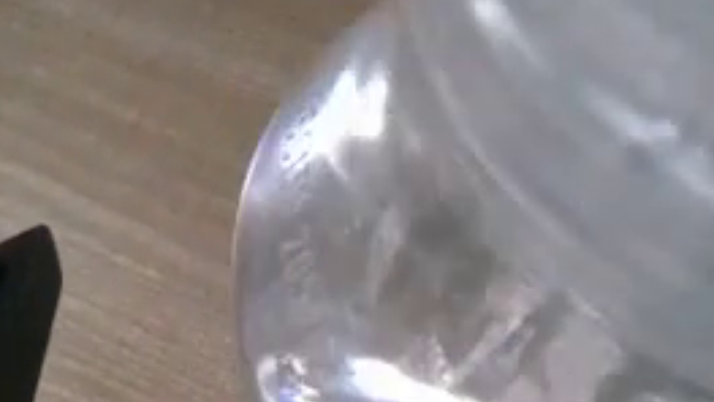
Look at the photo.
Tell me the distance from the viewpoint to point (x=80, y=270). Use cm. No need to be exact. 22
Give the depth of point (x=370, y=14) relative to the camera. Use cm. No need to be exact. 26
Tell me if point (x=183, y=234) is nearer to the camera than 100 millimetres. No
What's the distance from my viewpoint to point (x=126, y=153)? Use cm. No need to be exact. 23
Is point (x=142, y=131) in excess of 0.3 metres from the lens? No
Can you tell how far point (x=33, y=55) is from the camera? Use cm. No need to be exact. 24
